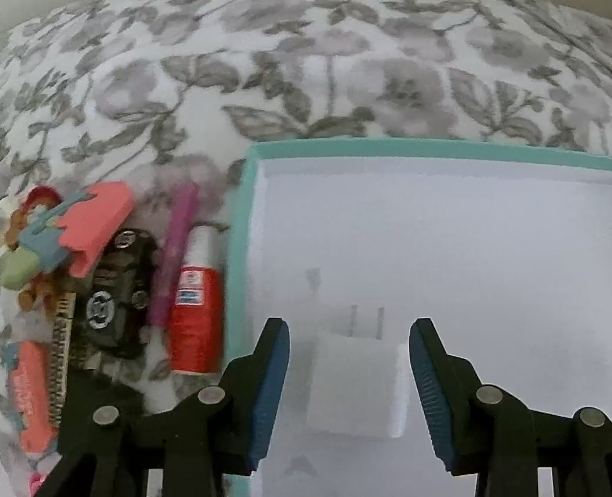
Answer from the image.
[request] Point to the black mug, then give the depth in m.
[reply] Black mug not found.
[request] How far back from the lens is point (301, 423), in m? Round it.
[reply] 0.16 meters.
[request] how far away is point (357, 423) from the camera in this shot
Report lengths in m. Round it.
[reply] 0.13 meters.
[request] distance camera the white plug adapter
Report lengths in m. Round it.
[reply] 0.14 meters.
